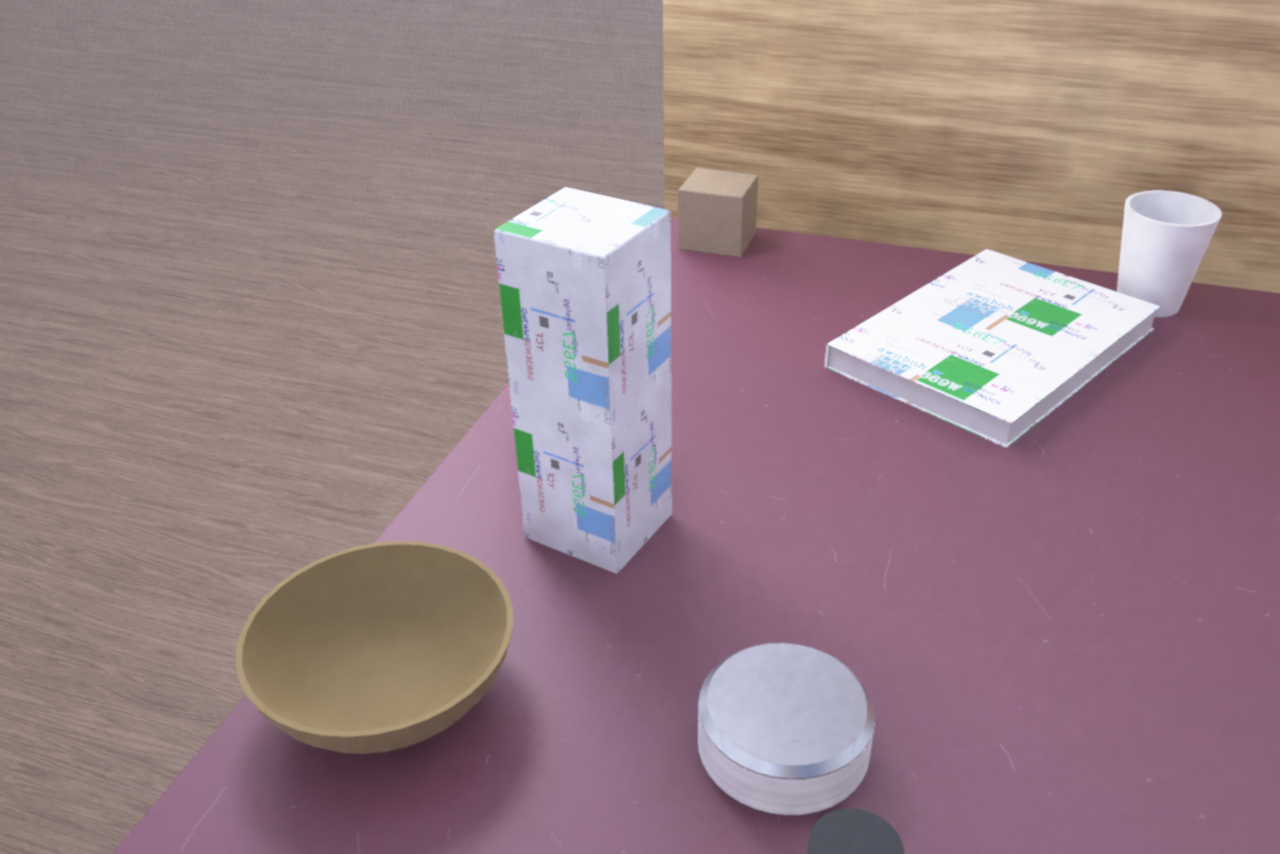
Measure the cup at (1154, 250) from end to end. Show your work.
True size ≈ 9.5 cm
Opposite edges: (1133, 297), (1180, 193)
Size in pixels = sqrt((1180 - 1133)^2 + (297 - 193)^2) = 114 px
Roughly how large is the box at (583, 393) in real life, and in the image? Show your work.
True size ≈ 21.9 cm
Opposite edges: (582, 191), (584, 560)
Size in pixels = sqrt((584 - 582)^2 + (560 - 191)^2) = 369 px
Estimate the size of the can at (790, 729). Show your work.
True size ≈ 8.2 cm
Opposite edges: (698, 729), (873, 729)
Size in pixels = 873 - 698 = 175 px
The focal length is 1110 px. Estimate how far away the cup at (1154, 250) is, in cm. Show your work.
Depth = focal length * true size / size in pixels = 1110 * 9.5 / 114 = 92.5 cm
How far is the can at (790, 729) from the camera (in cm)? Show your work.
Depth = focal length * true size / size in pixels = 1110 * 8.2 / 175 = 52.0 cm
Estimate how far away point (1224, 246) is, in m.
1.01
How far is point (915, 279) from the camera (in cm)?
98.0
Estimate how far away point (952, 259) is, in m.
1.01
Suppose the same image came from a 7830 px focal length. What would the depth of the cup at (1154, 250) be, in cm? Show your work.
Depth = focal length * true size / size in pixels = 7830 * 9.5 / 114 = 652.5 cm
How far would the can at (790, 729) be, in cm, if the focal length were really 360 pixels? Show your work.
Depth = focal length * true size / size in pixels = 360 * 8.2 / 175 = 16.9 cm
